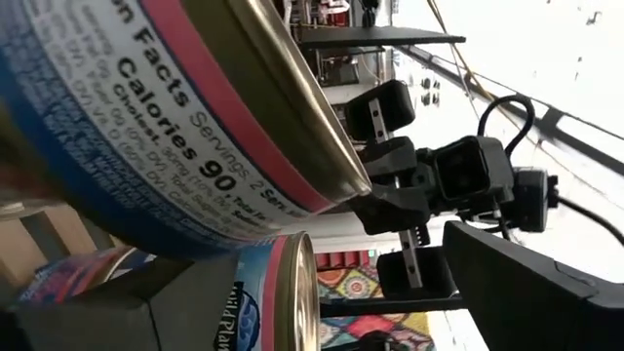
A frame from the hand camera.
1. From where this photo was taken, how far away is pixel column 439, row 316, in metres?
2.743 m.
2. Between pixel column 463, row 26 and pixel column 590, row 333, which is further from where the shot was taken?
Pixel column 463, row 26.
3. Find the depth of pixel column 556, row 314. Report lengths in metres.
0.062 m.
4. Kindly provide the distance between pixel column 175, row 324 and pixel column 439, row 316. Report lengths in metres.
3.129 m.
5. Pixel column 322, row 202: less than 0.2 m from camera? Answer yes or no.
Yes.
